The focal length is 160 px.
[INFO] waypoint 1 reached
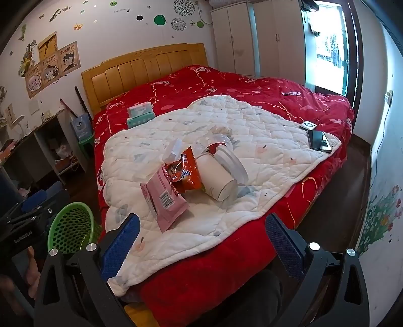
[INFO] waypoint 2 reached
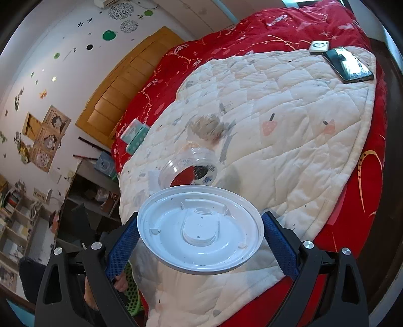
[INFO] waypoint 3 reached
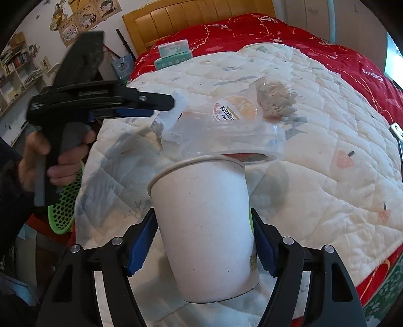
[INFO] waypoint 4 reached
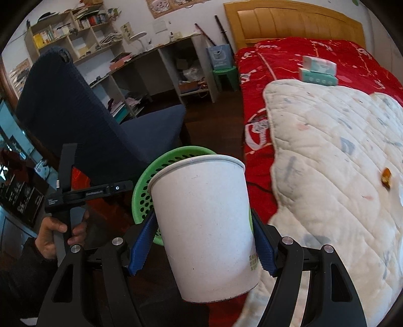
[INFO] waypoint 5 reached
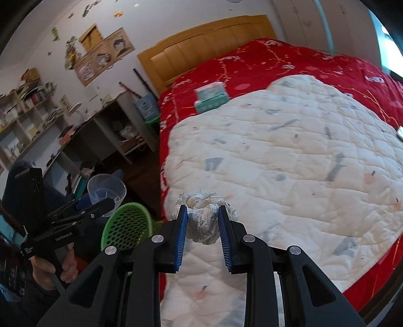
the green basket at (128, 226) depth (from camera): 58.1 cm.
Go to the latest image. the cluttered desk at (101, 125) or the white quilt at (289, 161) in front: The white quilt.
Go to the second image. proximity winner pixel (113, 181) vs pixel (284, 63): Pixel (284, 63).
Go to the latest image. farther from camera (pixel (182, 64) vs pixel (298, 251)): Pixel (182, 64).
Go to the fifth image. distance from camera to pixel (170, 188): 39.0 cm.
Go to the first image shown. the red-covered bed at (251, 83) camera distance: 125.6 cm.
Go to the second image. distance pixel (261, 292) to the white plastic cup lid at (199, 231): 10.3 cm.
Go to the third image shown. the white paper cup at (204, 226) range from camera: 7.7 cm.
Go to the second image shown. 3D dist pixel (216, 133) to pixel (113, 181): 184.8 cm.
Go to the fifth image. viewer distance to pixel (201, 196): 14.3 cm.
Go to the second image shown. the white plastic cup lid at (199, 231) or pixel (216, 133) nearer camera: The white plastic cup lid at (199, 231).
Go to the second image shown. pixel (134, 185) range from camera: 44.4 cm.
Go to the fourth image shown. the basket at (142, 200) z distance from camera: 41.7 cm.
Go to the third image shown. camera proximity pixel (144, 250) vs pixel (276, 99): Pixel (144, 250).
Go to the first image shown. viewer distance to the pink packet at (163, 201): 26.7 cm.
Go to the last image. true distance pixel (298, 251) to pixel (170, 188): 35.6 cm.
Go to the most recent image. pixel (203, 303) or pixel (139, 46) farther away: Pixel (139, 46).
